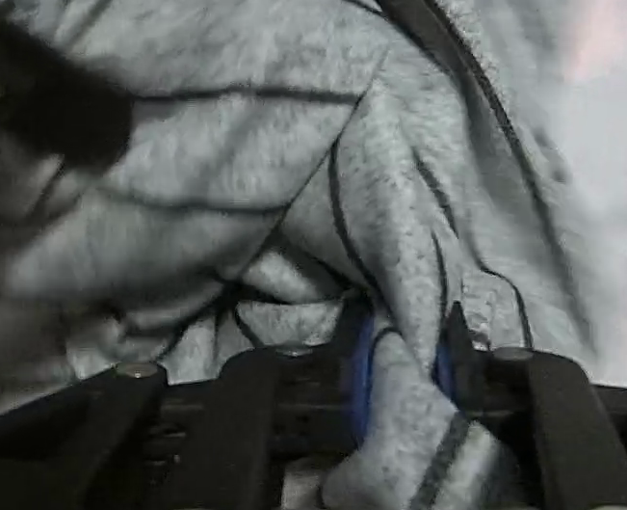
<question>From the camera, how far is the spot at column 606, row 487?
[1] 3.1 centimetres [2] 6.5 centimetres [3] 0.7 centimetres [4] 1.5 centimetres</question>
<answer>[2]</answer>
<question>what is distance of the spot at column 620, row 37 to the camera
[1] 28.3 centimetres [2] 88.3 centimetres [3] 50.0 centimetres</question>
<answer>[1]</answer>
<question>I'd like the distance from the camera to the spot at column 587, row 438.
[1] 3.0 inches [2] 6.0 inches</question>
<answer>[1]</answer>
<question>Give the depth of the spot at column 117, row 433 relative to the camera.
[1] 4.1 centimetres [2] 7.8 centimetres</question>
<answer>[2]</answer>
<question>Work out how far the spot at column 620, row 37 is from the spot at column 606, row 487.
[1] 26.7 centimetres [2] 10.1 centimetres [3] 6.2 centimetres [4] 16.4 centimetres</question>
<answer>[1]</answer>
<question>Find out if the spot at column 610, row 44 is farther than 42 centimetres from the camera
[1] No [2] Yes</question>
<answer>[1]</answer>
